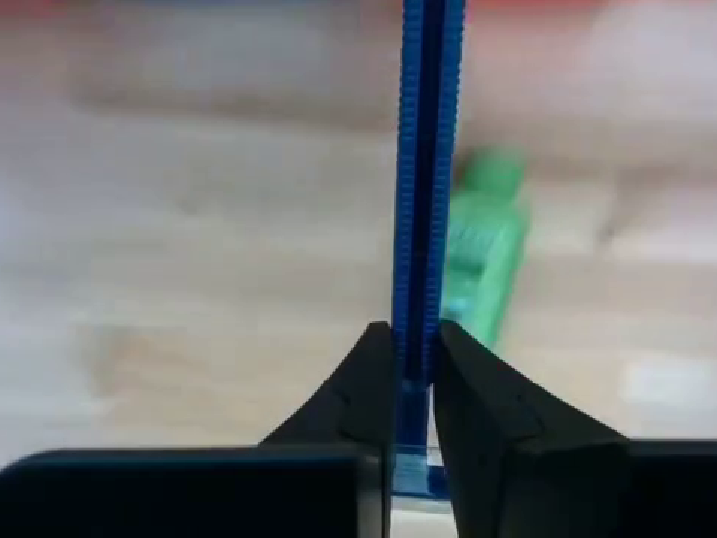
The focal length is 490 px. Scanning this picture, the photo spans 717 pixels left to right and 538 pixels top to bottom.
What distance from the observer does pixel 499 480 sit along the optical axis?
0.201 feet

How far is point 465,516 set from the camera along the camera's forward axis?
77mm

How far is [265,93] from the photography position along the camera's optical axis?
0.622 feet

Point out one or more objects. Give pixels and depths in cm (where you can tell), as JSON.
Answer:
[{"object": "green bottle", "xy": [481, 269], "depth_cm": 17.6}, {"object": "thin blue razor", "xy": [432, 150]}]

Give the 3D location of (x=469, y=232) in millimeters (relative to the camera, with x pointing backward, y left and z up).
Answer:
(-176, -41, 13)

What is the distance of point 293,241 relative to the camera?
0.657 feet

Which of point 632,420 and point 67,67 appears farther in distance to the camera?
point 632,420

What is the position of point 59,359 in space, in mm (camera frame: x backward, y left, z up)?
(-203, 123, -37)

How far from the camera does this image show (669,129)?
20.1 centimetres

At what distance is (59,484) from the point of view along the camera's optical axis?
36 millimetres

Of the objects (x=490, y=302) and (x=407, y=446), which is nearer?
(x=407, y=446)

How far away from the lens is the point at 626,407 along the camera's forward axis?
8.75 inches

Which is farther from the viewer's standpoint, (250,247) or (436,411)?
(250,247)

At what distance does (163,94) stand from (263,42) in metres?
0.04

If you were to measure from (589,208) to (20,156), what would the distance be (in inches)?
9.05

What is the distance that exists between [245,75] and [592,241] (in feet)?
0.52

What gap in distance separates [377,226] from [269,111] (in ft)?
0.20

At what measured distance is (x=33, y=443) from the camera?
0.21 meters
